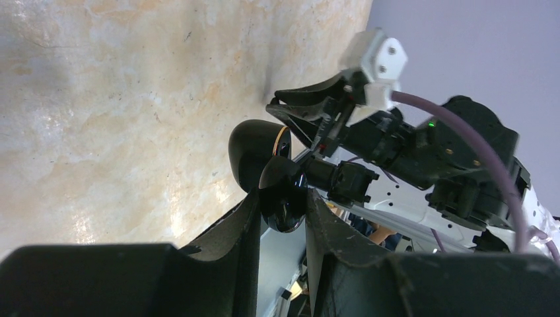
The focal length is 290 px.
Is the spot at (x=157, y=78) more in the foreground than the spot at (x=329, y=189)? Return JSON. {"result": true}
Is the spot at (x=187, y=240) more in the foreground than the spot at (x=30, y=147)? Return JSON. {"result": false}
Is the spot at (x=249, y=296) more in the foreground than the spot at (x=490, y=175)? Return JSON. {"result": true}
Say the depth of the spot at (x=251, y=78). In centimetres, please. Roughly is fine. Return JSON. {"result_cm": 33}
